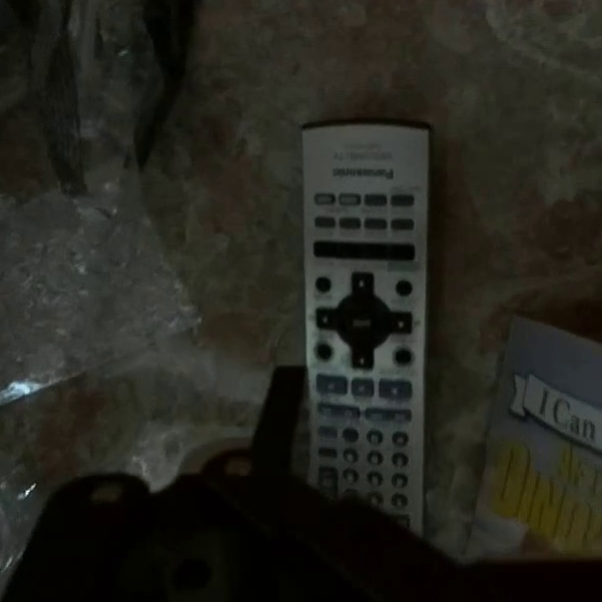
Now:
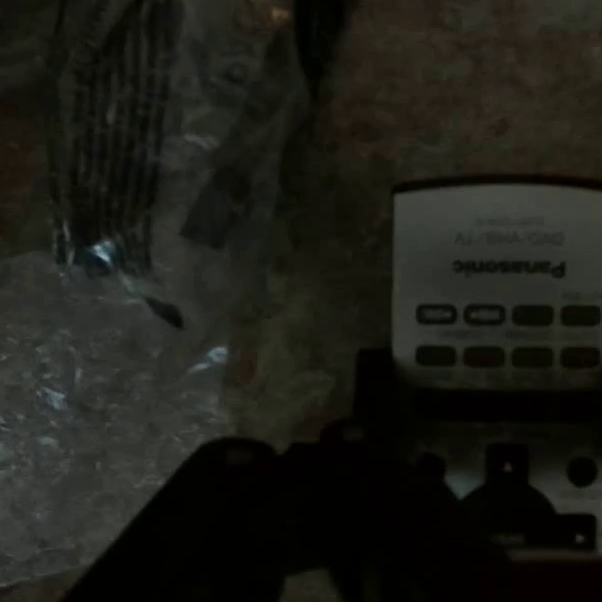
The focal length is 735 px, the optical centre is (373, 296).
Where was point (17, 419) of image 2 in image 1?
[66, 283]
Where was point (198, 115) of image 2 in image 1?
[99, 106]
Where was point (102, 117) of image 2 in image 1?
[56, 115]
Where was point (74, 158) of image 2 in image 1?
[49, 138]
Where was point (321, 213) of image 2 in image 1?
[203, 140]
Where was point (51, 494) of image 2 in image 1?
[91, 321]
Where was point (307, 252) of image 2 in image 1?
[200, 165]
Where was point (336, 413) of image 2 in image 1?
[233, 255]
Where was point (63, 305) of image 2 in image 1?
[73, 216]
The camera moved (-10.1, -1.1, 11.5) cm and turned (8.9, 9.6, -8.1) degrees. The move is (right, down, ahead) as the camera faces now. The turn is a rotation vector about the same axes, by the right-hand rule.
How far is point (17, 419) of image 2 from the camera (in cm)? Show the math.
Match in image 1: (66, 283)
Lens distortion: small
With the camera's turn undone = (66, 283) rotated by (-8.9, -9.6, 8.1) degrees = (-96, 345)
Parallax in x = -96 - 17 = -113 px
Pixels from centre = -96 - 373 = -469 px
Depth = (focal length * move right - pixels from centre * move ahead) / parallax = (735 * (-10.1) - (-469) * 11.5) / (-113) = (-7423.5 - (-5393.5)) / (-113) = -2030 / (-113) = 18.0 cm
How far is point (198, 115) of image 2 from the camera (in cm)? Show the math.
Match in image 1: (99, 106)
Lens distortion: small
With the camera's turn undone = (99, 106) rotated by (-8.9, -9.6, 8.1) degrees = (-16, 167)
Parallax in x = -16 - 198 = -214 px
Pixels from centre = -16 - 373 = -389 px
Depth = (focal length * move right - pixels from centre * move ahead) / parallax = (735 * (-10.1) - (-389) * 11.5) / (-214) = (-7423.5 - (-4473.5)) / (-214) = -2950 / (-214) = 13.8 cm
